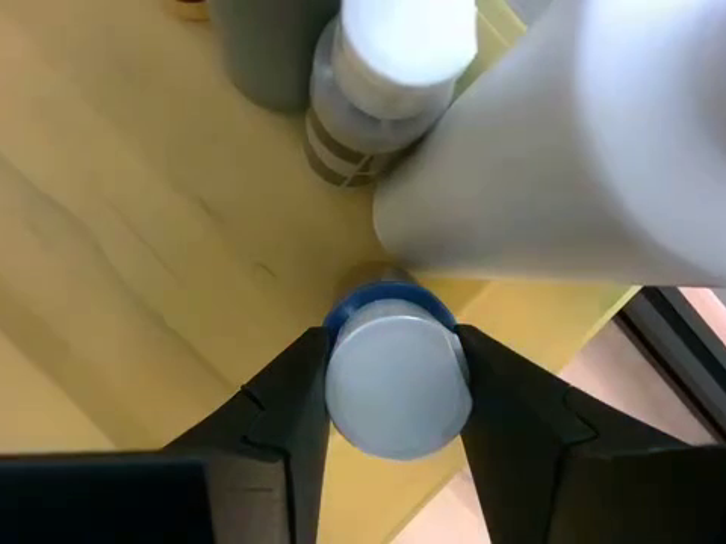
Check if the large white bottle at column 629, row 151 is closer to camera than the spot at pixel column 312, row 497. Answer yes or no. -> yes
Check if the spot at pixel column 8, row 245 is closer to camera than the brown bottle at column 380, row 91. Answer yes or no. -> no
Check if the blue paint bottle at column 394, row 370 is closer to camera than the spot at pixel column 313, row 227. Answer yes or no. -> yes
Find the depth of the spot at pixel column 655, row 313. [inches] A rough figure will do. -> about 7 in
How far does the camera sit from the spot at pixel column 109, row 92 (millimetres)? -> about 170 mm
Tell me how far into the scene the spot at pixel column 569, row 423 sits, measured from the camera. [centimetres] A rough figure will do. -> about 6 cm
